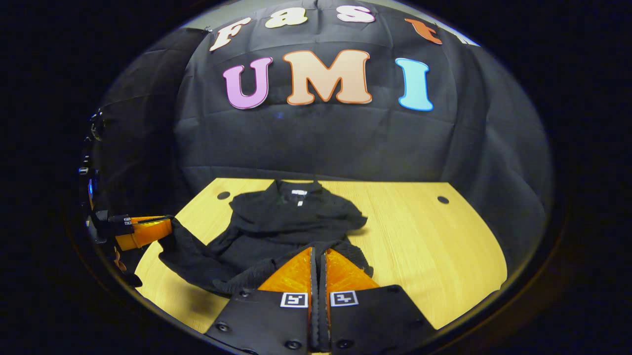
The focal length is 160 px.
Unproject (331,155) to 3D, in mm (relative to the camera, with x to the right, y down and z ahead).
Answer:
(83, -189, 696)

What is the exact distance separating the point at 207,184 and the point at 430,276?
3.775 feet

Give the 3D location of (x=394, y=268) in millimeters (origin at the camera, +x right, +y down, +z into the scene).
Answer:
(164, 172, 263)

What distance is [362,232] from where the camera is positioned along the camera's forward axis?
1.194 ft

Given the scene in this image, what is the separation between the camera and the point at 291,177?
79.5 cm

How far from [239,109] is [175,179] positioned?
0.681 metres

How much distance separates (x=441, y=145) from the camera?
1.795 ft

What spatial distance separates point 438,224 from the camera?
1.175ft

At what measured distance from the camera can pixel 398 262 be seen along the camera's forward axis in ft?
0.904

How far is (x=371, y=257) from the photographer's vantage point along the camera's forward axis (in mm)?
298

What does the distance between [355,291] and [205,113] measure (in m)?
0.989

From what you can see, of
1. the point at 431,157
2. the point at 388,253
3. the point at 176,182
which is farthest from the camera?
the point at 176,182

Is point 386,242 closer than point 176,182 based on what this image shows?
Yes

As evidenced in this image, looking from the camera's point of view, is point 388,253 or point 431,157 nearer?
point 388,253

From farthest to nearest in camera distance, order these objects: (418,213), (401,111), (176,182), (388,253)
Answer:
1. (176,182)
2. (401,111)
3. (418,213)
4. (388,253)

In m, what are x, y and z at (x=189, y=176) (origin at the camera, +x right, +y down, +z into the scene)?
(-0.827, -0.126, 0.856)

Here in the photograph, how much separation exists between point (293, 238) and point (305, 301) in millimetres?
267

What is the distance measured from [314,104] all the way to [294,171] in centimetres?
36.6

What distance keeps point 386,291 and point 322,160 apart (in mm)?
691

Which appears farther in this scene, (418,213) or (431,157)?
(431,157)

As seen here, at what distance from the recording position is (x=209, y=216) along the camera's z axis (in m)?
0.406

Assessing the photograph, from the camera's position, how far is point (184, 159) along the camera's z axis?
0.790 metres

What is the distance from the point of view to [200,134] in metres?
0.702
